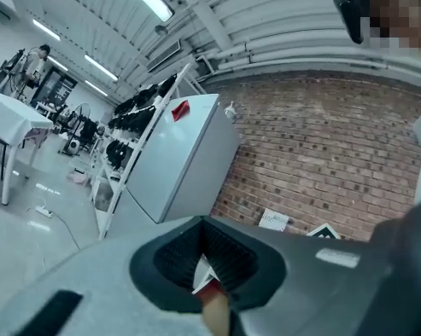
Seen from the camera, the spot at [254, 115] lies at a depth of 1.245m.
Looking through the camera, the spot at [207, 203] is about 1.015m away.
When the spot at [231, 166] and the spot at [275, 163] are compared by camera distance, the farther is the spot at [231, 166].
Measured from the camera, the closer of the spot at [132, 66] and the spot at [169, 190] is the spot at [169, 190].
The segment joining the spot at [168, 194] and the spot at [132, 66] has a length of 3.658m.
